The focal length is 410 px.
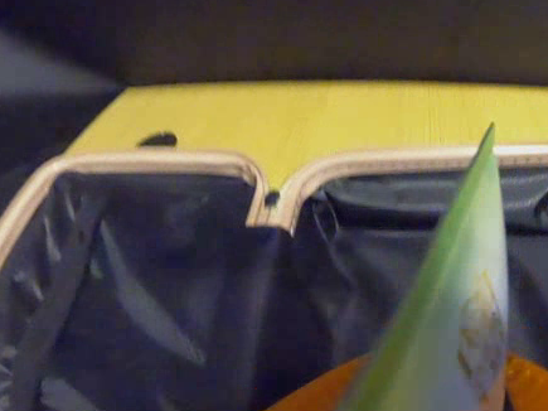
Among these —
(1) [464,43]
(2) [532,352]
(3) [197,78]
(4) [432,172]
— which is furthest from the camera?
(3) [197,78]

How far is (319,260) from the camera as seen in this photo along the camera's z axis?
0.836 ft

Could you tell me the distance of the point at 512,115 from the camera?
341 millimetres

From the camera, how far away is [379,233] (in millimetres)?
270

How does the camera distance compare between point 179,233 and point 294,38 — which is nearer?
point 179,233

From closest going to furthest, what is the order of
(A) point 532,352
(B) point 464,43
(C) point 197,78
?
1. (A) point 532,352
2. (B) point 464,43
3. (C) point 197,78

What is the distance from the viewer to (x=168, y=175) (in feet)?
1.035

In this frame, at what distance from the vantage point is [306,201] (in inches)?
10.07

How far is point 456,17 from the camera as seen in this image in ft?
0.972

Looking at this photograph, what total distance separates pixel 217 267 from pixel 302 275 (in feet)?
0.167

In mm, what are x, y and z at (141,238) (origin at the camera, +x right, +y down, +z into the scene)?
(-96, 28, 276)

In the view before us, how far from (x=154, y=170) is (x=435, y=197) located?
0.707ft

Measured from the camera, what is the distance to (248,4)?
342 millimetres

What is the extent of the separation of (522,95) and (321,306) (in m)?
0.338

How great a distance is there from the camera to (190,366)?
20.0 cm

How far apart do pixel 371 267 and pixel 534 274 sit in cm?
10.7

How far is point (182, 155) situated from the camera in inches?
12.27

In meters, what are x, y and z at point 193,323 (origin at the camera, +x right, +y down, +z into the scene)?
(-0.050, 0.074, 0.218)

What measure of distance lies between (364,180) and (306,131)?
0.509 feet

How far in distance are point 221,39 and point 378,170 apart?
25.7cm

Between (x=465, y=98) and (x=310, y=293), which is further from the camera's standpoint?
(x=465, y=98)

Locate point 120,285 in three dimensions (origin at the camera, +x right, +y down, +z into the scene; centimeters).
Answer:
(-10.7, 6.0, 25.3)

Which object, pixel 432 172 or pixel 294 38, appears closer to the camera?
pixel 432 172
